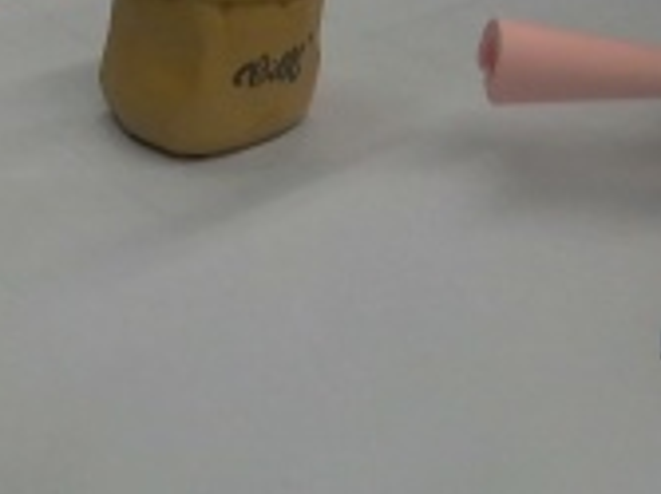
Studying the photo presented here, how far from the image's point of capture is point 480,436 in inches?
8.82

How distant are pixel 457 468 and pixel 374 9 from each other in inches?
12.04

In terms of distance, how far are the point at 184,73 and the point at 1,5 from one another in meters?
0.170

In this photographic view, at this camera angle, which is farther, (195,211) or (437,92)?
(437,92)

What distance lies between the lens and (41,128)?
1.041 feet

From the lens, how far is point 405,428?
0.729ft

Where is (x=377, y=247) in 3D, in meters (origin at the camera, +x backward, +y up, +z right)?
(-0.285, 0.000, 0.014)

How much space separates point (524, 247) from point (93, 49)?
210 mm

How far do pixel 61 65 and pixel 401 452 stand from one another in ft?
0.782

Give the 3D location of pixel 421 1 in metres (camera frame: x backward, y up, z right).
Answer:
(-0.482, 0.134, 0.048)

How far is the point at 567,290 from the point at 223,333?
11.2 centimetres

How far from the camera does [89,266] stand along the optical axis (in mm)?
254

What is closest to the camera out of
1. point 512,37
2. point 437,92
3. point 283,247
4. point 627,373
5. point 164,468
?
point 164,468

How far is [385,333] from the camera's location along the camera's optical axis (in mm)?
250

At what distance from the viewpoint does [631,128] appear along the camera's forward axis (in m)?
0.385

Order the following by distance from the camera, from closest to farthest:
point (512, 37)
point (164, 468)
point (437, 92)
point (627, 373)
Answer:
point (164, 468) < point (627, 373) < point (512, 37) < point (437, 92)

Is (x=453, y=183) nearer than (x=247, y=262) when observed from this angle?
No

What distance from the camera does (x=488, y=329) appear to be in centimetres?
25.9

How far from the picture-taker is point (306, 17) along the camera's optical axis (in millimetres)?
311

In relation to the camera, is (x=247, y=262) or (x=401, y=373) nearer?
(x=401, y=373)

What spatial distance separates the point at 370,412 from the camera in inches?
8.83

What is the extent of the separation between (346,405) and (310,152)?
0.429ft

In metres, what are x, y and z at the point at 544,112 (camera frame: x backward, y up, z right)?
(-0.386, 0.058, 0.090)
